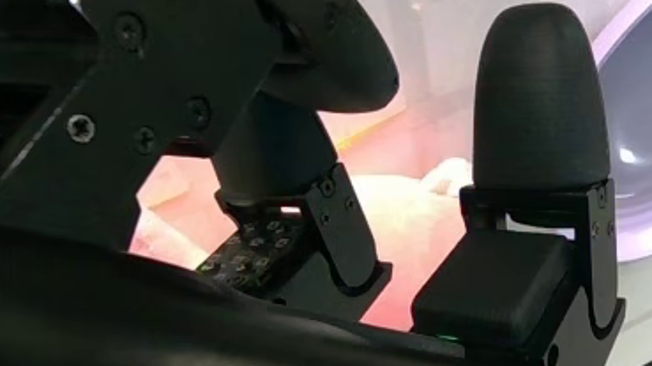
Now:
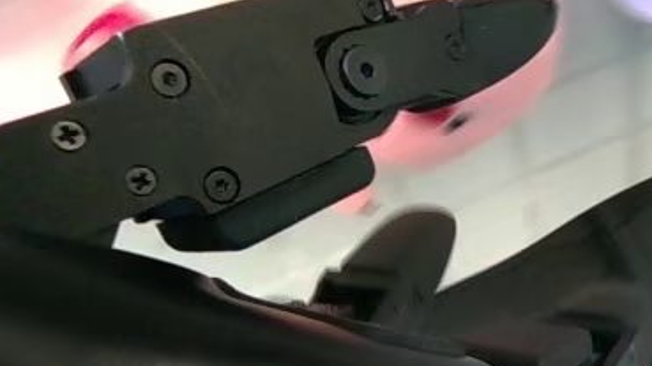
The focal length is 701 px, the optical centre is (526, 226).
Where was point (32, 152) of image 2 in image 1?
on the gripper
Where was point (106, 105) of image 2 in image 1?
on the gripper
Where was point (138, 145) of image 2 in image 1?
on the gripper
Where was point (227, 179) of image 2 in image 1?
on the gripper
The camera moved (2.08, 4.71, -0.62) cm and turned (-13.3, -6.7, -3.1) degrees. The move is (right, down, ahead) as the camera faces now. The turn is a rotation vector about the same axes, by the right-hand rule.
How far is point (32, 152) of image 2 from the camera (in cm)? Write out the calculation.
Same point in image 1: it moves with the camera, so can't triangulate
Depth ≈ 6.0 cm
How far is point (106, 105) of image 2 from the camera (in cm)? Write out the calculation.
Same point in image 1: it moves with the camera, so can't triangulate
Depth ≈ 6.5 cm
